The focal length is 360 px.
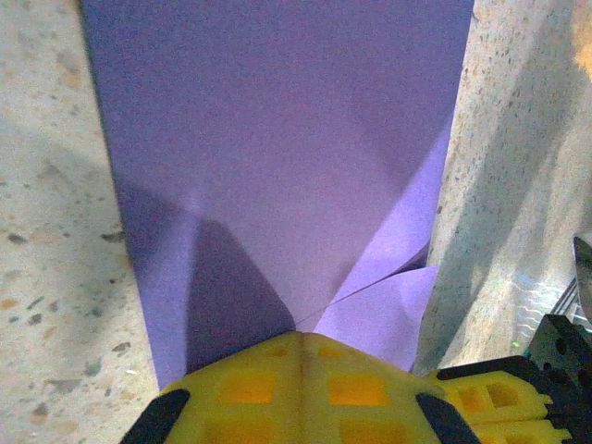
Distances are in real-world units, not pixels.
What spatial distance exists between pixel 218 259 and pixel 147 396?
0.093 ft

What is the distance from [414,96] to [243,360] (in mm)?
83

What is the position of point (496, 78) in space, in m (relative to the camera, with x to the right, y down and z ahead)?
(0.082, -0.058, 0.145)

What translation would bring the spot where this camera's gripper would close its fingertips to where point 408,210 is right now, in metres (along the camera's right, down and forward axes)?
(0.035, -0.038, 0.022)

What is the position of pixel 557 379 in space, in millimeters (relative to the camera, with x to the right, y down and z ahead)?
(103, 63, 141)

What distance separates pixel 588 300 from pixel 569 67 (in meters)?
0.166

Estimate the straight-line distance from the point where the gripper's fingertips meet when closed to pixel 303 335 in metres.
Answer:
0.009

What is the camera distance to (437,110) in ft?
0.367

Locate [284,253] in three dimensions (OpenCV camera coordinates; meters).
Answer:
(-0.003, 0.007, 0.082)

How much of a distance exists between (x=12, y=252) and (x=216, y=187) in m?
0.031

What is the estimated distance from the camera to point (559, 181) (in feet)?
0.925

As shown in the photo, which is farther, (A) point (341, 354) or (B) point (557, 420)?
(B) point (557, 420)

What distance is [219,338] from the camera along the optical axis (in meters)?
0.075

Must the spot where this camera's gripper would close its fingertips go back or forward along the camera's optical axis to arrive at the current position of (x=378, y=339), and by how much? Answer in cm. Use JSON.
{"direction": "forward", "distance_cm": 2.9}

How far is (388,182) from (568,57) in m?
0.196

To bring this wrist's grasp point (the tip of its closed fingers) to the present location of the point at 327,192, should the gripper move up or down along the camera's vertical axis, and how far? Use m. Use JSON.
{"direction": "up", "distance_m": 0.041}

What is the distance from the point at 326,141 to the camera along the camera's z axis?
0.082m

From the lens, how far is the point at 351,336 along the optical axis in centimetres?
11.0

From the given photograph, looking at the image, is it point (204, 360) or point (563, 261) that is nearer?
point (204, 360)

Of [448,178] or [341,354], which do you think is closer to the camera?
[341,354]

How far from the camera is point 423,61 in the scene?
0.330 ft

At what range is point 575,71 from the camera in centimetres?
23.4

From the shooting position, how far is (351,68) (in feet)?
0.267

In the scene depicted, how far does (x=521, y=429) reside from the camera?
123mm

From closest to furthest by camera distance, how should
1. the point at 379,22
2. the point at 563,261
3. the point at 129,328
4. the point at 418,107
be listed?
1. the point at 129,328
2. the point at 379,22
3. the point at 418,107
4. the point at 563,261

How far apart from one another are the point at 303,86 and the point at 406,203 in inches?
2.21

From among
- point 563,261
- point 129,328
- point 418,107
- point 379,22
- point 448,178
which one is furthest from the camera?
point 563,261
